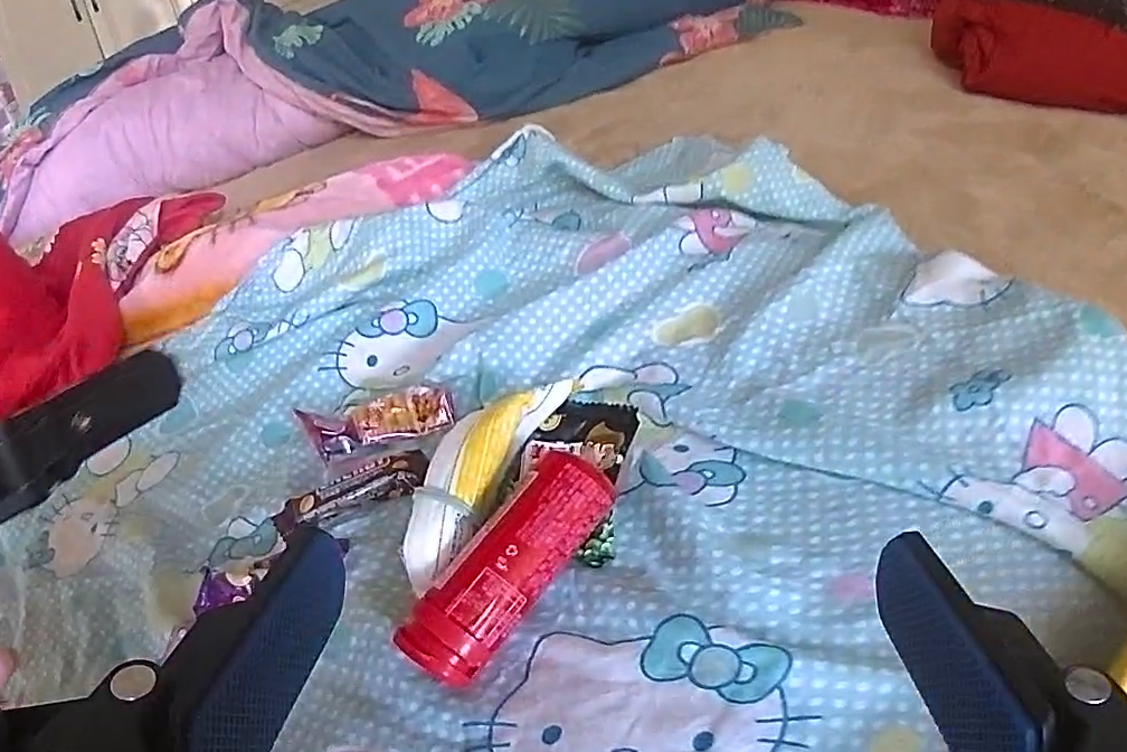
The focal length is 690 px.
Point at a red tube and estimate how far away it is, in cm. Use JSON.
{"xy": [463, 619], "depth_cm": 21.5}
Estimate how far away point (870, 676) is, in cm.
18.5
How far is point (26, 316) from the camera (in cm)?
46.9
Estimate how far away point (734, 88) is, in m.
0.750
